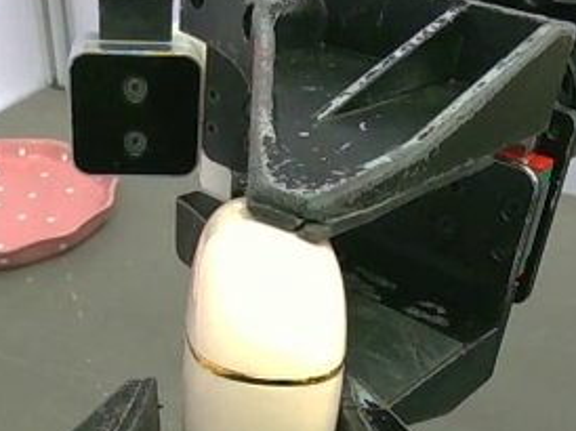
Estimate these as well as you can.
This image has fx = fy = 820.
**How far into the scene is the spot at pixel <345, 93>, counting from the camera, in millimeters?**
157 millimeters.

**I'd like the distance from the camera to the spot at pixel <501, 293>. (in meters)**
Estimated at 0.192 meters.

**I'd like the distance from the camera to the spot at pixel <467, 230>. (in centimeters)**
About 19.3 centimeters.

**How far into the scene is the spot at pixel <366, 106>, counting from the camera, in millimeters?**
About 159 millimeters.

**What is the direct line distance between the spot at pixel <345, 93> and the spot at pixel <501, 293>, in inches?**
Estimated: 2.6 inches.

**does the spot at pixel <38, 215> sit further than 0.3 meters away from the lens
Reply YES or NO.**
YES.

